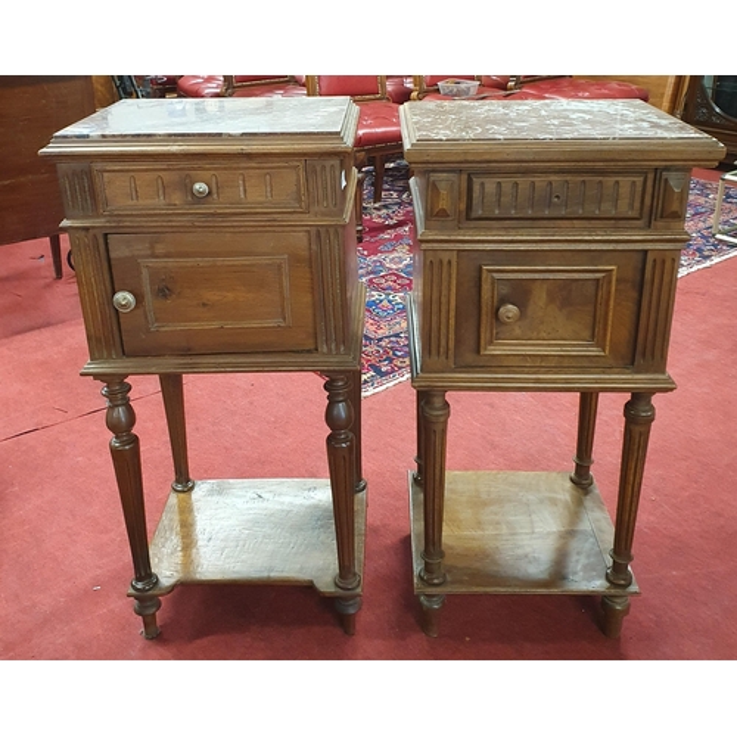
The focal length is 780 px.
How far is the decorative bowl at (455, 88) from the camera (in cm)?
413.3
